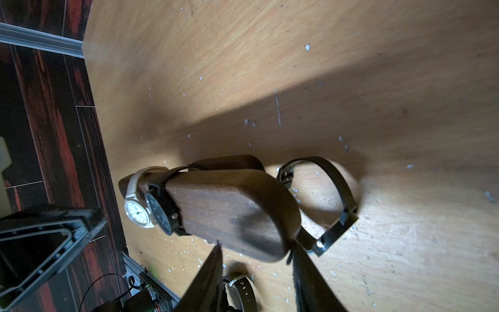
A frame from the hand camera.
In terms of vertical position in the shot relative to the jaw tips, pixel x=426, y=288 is further down.
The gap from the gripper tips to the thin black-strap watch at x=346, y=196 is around 7.1 cm.
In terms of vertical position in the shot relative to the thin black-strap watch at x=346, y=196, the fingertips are further down.
